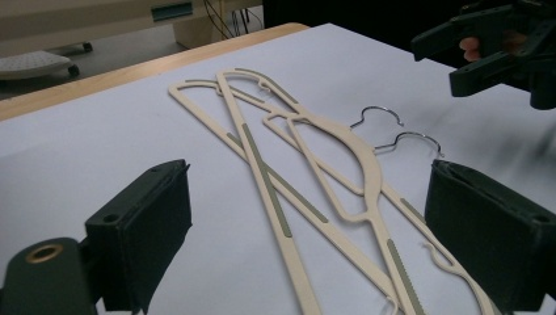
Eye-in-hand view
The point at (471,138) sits 33.8 cm from the camera.
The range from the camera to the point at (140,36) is 205.7 cm.
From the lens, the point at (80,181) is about 26.0 cm away.
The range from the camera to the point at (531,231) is 6.0 cm.
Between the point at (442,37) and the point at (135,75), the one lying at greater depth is the point at (135,75).
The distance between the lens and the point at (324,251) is 22.0 cm.
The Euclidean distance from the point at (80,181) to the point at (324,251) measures 22.7 cm.
